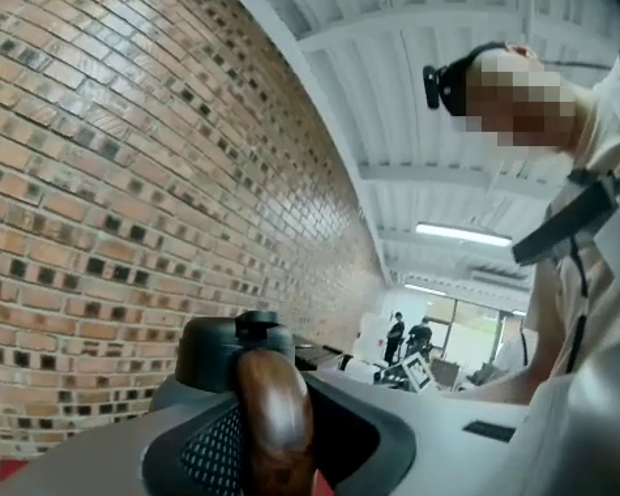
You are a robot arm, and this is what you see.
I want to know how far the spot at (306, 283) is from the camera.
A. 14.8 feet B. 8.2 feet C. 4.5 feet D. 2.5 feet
C.
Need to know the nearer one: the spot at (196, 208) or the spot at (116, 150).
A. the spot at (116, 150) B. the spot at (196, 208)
A.
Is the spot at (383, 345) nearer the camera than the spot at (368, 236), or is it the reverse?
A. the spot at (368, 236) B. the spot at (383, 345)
B.
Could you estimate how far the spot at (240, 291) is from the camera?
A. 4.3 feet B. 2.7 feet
B.
